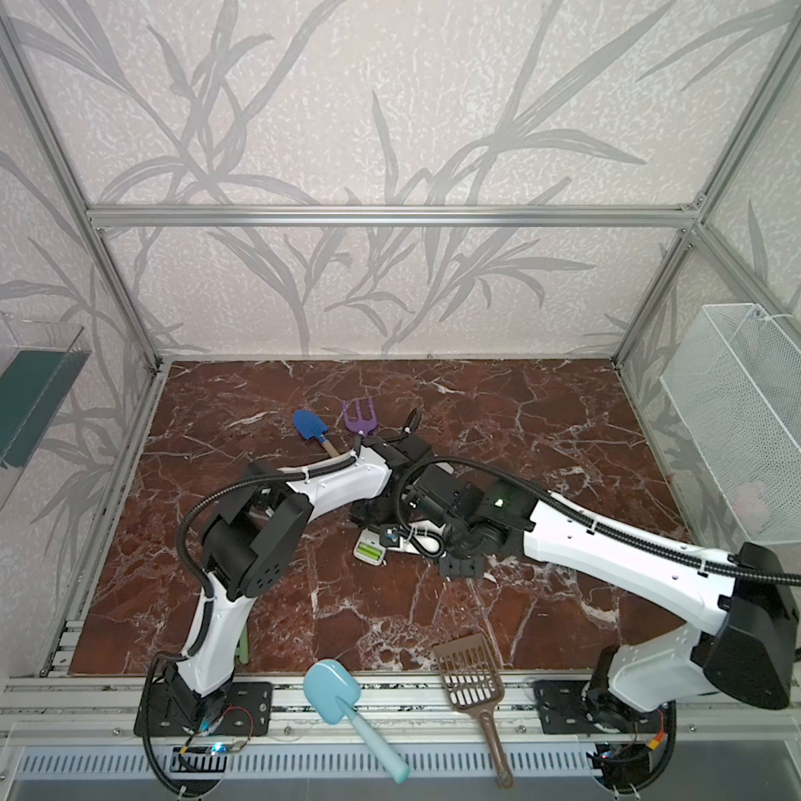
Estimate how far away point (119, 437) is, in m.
1.147
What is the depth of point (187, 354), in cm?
128.5
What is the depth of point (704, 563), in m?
0.444
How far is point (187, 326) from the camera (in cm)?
121.7
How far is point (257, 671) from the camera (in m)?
0.798
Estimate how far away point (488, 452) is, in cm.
107.6
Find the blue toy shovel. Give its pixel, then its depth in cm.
(310, 426), 111.1 cm
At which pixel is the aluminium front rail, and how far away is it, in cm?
(30, 707), 76.9 cm
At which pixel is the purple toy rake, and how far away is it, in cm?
(360, 424), 111.8 cm
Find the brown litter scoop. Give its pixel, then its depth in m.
(470, 671), 0.793 m
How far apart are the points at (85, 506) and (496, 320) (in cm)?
101.2
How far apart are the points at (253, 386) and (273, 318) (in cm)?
17.4
